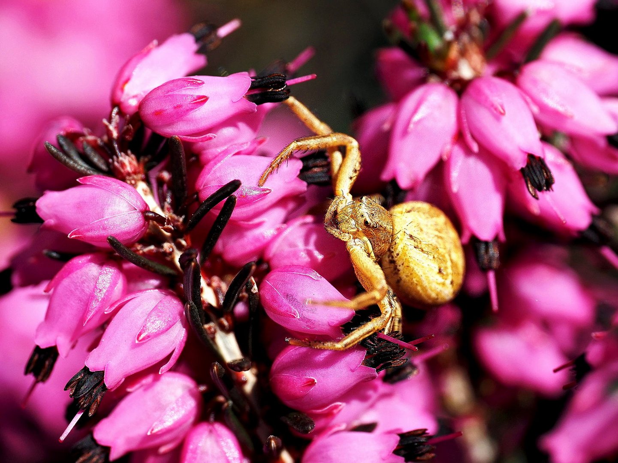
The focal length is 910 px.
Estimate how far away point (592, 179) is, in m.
0.059
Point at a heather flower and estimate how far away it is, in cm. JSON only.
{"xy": [96, 211], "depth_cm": 4.2}
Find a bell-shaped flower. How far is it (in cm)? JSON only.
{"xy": [195, 104], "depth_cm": 4.4}
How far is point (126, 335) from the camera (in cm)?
4.2
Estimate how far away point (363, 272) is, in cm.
4.6
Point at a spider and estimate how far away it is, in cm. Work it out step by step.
Pixel: (379, 239)
Endpoints: (291, 98), (421, 306)
Apparent size = sqrt((421 - 291)^2 + (306 - 98)^2) = 245 px
Actual size: about 1.3 cm
Distance from the camera = focal length * actual size / apparent size = 910 * 1.3 / 245 = 4.8 cm
